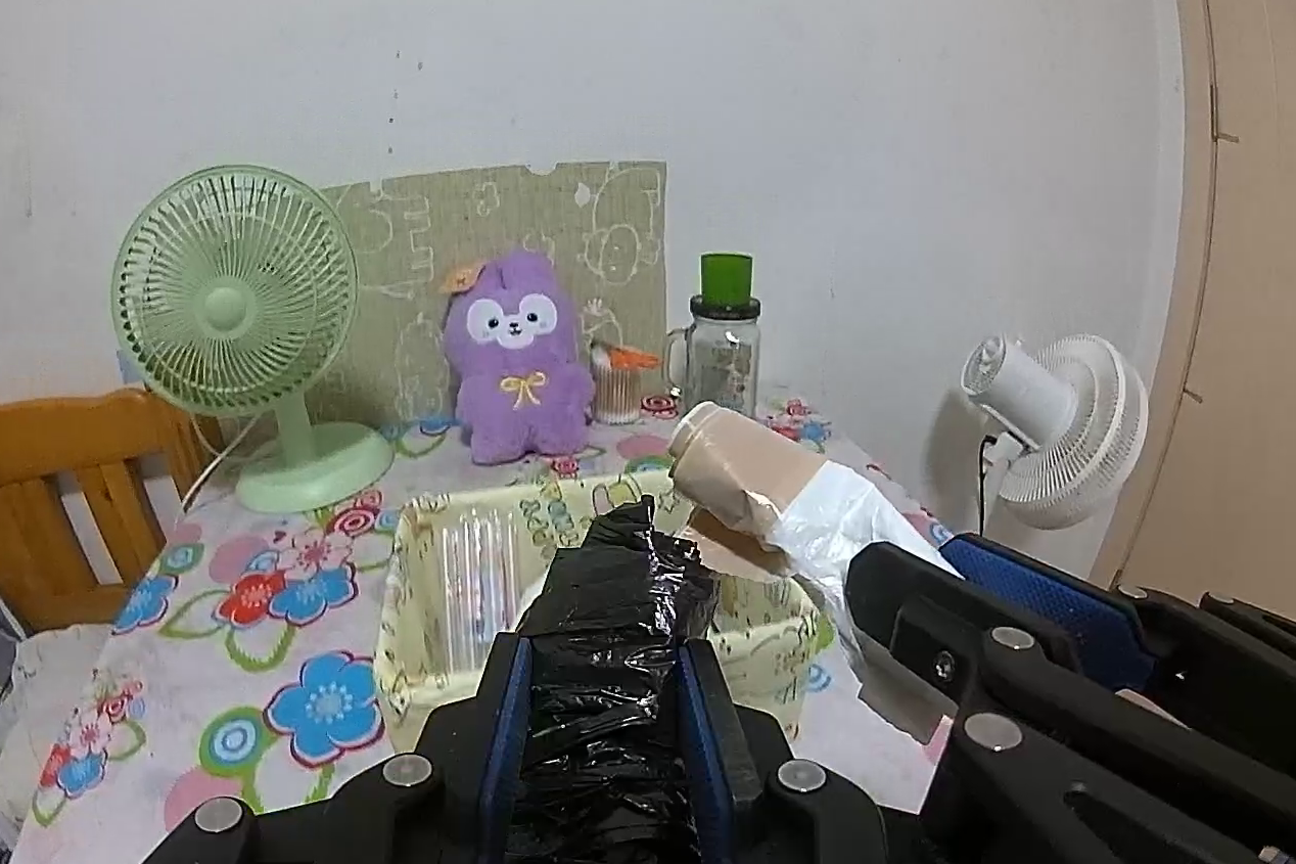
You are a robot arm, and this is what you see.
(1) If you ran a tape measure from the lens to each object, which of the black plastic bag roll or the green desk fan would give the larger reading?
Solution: the green desk fan
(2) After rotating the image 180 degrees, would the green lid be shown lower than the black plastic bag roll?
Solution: yes
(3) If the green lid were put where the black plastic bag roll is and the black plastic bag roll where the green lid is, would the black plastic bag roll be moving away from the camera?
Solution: yes
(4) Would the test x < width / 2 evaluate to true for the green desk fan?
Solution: yes
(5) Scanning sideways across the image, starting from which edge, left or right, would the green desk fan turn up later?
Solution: right
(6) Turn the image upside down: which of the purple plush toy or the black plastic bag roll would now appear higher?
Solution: the black plastic bag roll
